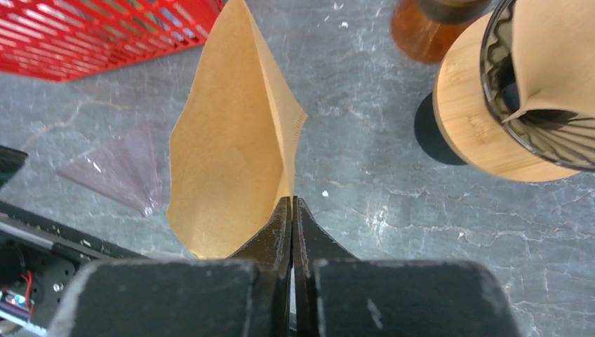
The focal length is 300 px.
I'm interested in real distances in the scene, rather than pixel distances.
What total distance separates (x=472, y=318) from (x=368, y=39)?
0.372m

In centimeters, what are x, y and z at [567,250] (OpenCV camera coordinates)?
(28.8, 8.6, 31.8)

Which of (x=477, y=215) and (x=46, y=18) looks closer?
(x=46, y=18)

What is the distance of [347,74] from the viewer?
358 millimetres

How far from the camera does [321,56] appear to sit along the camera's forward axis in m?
0.364

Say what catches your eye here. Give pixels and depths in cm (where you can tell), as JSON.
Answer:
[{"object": "coffee filter", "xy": [231, 140]}, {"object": "dripper", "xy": [470, 119], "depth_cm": 20.2}]

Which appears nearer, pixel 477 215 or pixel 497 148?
pixel 497 148

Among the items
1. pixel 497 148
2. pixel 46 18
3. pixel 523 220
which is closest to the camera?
pixel 497 148

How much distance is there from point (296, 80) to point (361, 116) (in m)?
0.091

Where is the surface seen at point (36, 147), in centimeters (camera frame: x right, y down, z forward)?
(-37.0, -3.1, 42.7)

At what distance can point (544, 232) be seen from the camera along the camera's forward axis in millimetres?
322

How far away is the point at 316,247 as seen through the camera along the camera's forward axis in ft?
0.282

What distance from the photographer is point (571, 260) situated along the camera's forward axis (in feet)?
1.041

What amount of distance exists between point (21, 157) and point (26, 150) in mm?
433

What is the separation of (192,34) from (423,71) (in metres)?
0.270

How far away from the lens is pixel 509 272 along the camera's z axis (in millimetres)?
327

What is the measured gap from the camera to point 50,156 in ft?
1.388

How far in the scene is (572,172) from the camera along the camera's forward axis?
193 mm
